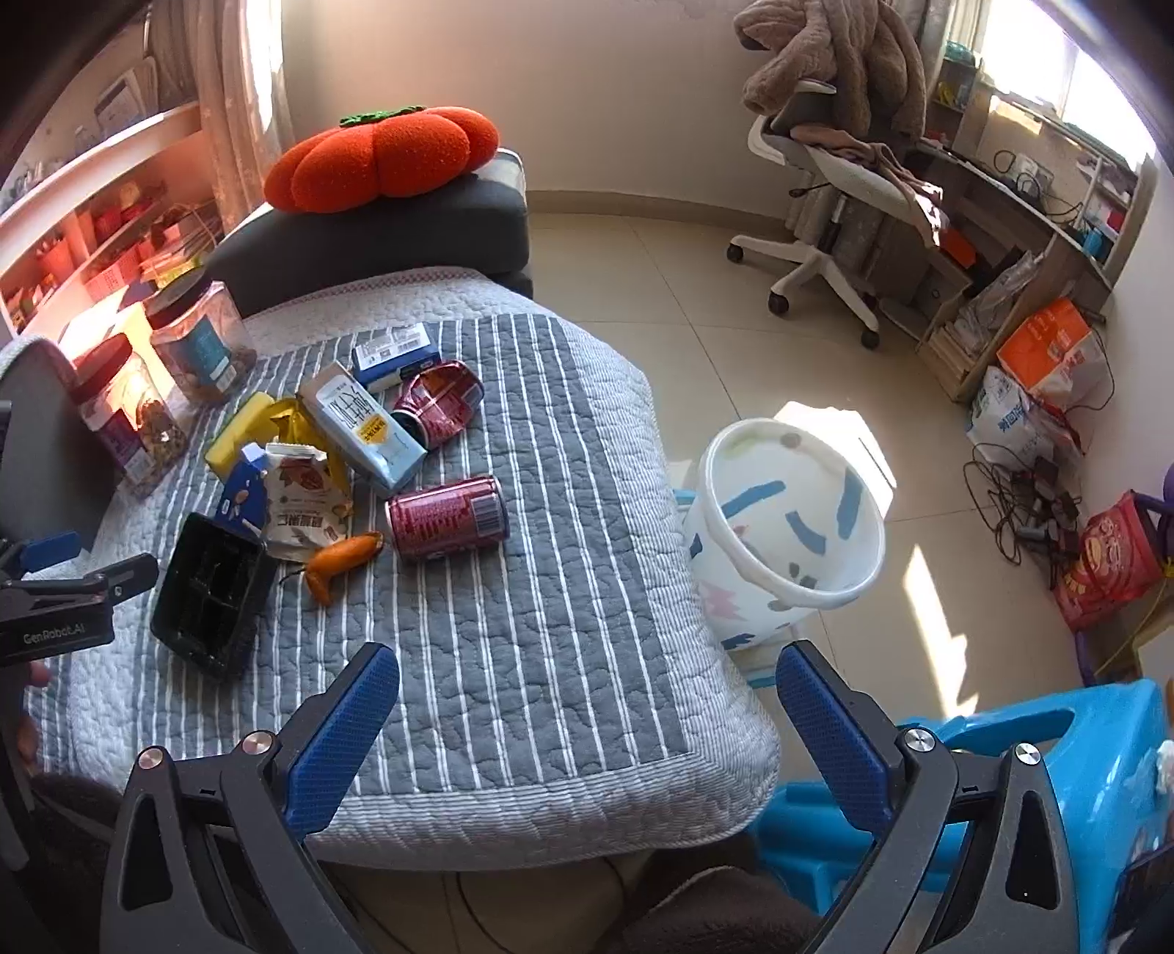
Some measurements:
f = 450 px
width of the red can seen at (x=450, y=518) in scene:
0.048 m
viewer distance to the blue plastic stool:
0.397 m
